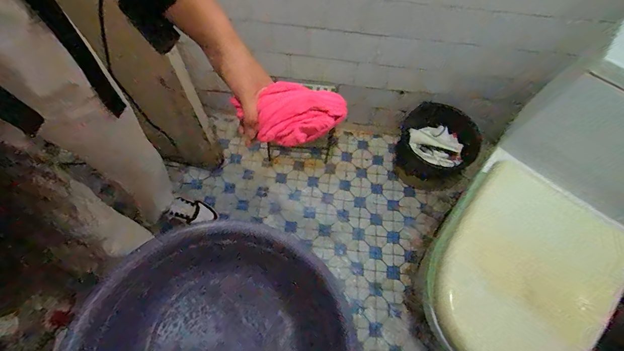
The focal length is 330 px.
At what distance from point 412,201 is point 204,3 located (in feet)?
3.16

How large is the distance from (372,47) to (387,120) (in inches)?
12.08

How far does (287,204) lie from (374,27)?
2.114 ft

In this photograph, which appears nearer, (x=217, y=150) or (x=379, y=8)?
(x=379, y=8)

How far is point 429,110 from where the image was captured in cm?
111.2

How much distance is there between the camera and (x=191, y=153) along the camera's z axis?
122.5 centimetres

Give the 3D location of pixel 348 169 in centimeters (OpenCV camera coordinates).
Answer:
(13.8, -2.4, 123.6)

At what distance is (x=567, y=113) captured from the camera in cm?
73.7

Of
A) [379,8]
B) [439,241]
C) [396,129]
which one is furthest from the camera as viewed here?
[396,129]

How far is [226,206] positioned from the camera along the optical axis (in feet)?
3.87

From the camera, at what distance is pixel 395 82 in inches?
41.70

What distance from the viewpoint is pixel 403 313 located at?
1019 mm

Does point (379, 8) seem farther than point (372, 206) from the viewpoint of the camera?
No

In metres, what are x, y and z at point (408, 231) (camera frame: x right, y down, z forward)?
(0.336, 0.193, 1.132)

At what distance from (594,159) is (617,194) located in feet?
0.35

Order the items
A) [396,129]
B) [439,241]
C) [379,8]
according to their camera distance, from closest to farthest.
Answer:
[379,8] < [439,241] < [396,129]

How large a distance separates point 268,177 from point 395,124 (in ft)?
1.68

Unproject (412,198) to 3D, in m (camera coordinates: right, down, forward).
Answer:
(0.358, 0.082, 1.164)

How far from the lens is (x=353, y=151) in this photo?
127.1 centimetres

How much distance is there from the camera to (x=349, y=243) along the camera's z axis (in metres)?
1.12

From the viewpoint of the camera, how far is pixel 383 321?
3.347 ft

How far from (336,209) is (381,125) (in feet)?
1.20

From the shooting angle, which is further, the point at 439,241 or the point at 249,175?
the point at 249,175
